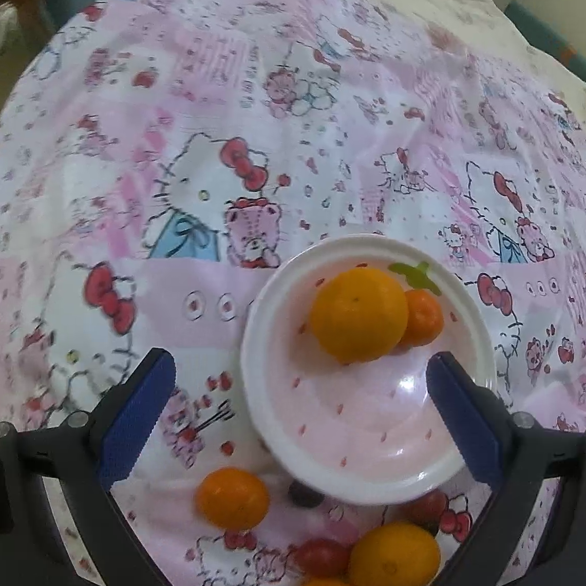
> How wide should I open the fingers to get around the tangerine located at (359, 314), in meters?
0.063
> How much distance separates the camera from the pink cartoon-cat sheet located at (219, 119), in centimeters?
28.2
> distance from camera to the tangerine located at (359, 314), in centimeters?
19.0
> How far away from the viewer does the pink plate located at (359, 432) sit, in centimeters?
19.6
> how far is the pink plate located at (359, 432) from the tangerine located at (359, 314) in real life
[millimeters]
87
